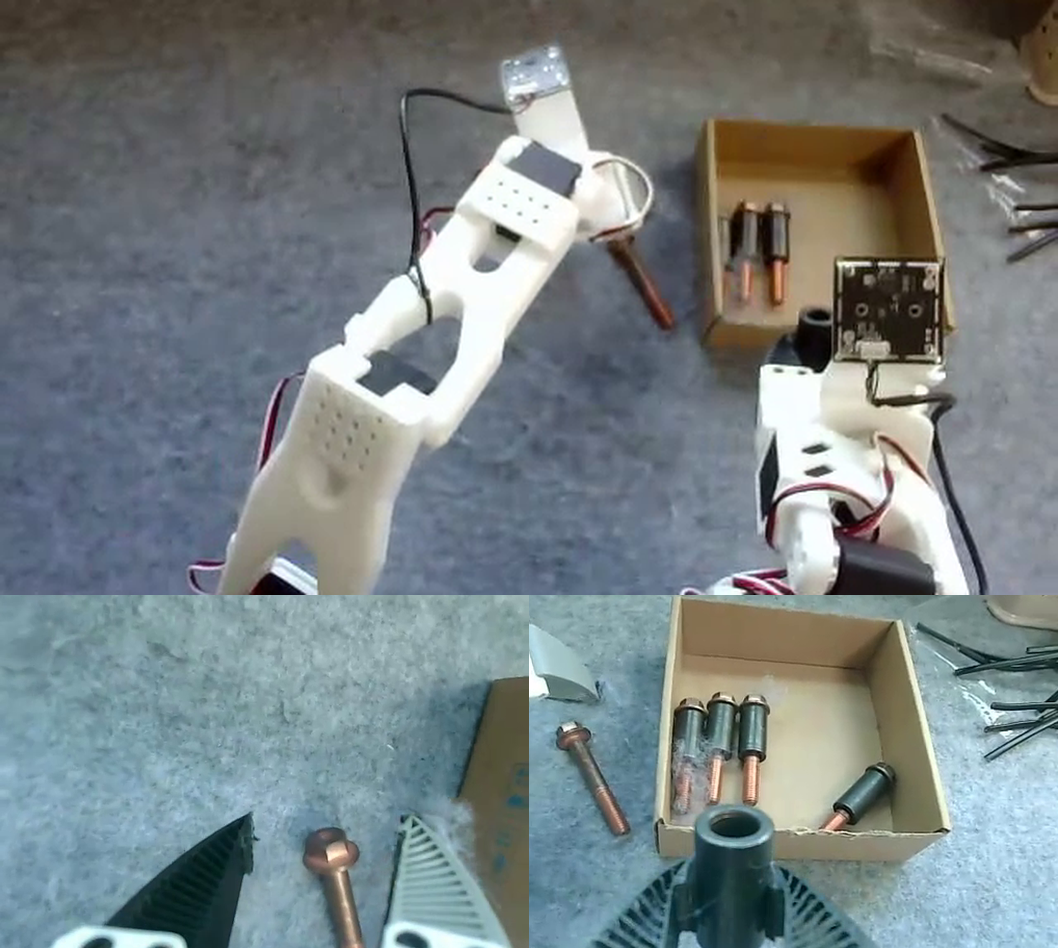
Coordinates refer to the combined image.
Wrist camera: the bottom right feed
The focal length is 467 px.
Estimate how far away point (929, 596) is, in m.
0.413
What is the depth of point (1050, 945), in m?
0.280
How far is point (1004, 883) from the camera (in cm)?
29.4
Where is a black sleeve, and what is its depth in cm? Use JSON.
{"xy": [732, 872], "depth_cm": 10.8}
